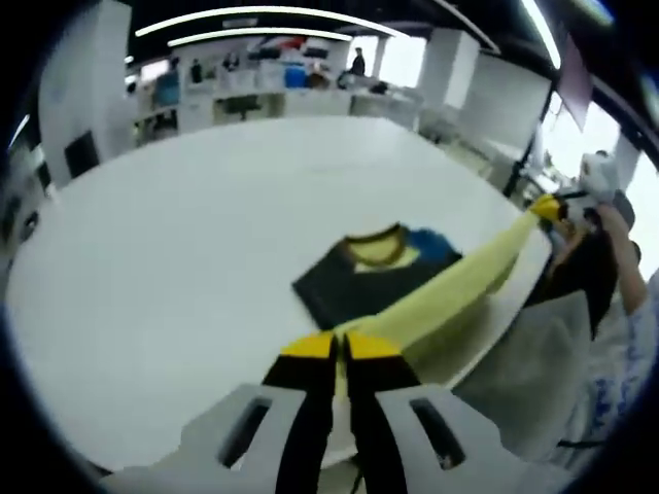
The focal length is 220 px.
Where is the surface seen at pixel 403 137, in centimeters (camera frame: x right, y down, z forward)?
(32.9, -51.9, 97.9)

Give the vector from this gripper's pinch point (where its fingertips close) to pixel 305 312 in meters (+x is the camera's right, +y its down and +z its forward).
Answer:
(-0.042, 0.050, 0.172)

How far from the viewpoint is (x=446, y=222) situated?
1.654ft

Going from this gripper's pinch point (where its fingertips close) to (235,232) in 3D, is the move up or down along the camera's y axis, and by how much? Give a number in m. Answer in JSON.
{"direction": "up", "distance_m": 0.067}

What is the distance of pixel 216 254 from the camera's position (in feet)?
1.11

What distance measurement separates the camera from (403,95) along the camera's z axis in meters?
2.49

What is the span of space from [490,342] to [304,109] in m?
2.52

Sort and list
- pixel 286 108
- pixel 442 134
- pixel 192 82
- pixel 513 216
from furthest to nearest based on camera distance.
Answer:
pixel 192 82 → pixel 442 134 → pixel 286 108 → pixel 513 216

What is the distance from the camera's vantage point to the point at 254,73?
1670 mm

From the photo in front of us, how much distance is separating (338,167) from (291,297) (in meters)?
0.43

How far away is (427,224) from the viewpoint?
0.48 meters

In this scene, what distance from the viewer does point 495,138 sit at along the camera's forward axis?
337.3 cm

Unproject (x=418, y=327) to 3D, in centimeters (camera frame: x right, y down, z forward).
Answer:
(5.5, 5.8, 13.3)

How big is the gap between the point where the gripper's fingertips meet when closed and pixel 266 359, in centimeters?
17.5

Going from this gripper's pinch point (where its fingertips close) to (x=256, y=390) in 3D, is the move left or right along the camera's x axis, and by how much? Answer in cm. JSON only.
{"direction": "left", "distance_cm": 2.3}

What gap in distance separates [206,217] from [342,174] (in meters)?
0.37

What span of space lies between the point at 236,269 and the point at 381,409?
0.33 meters

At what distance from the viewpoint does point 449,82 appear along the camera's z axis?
9.645 ft

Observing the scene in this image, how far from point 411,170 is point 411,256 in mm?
416

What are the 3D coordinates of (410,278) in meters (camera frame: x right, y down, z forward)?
(0.123, 0.063, 0.351)

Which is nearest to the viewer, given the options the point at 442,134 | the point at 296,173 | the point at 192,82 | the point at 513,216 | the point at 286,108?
the point at 296,173

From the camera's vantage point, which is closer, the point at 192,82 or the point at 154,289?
the point at 154,289

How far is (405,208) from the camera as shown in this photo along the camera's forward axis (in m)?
0.52

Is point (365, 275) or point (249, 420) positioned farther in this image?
point (365, 275)

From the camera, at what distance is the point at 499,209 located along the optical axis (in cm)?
62.7

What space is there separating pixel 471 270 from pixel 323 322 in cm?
19.6

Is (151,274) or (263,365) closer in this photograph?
(263,365)
